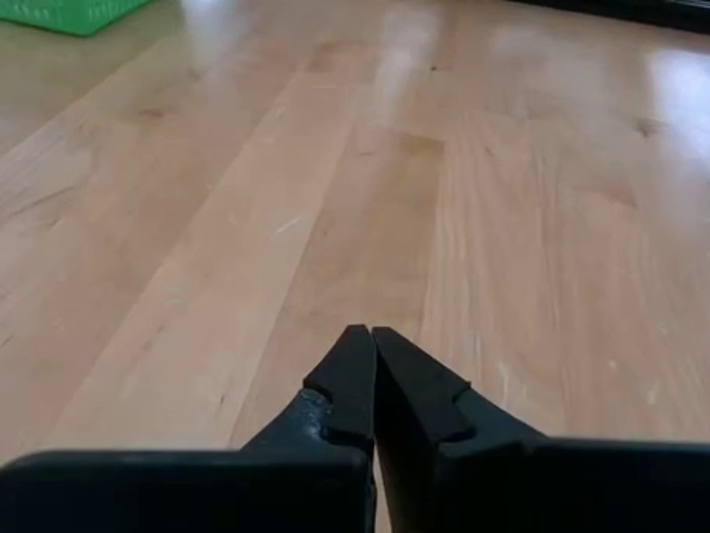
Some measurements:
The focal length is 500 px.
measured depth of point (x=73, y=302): 15.5 centimeters
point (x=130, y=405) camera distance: 13.3 centimeters
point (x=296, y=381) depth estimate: 14.8 centimeters
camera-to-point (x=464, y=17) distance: 41.2 centimeters
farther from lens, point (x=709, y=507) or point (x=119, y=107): point (x=119, y=107)
